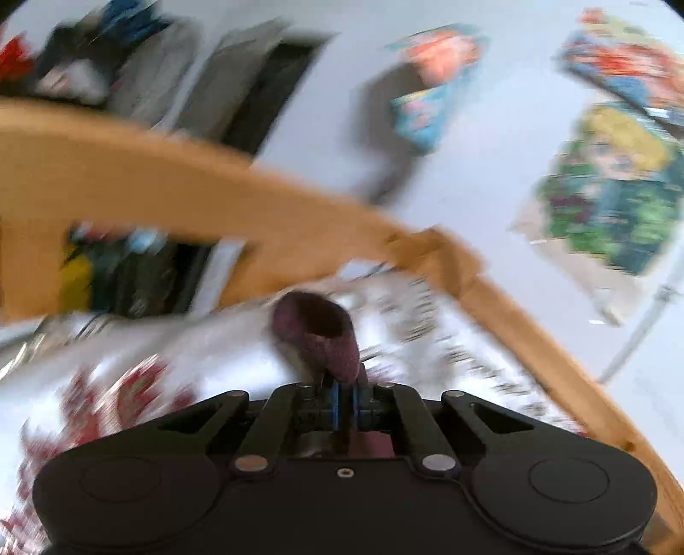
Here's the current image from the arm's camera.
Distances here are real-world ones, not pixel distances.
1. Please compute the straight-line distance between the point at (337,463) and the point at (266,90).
115.8 centimetres.
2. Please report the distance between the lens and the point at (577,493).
4.0 centimetres.
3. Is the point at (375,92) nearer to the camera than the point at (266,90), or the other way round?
The point at (375,92).
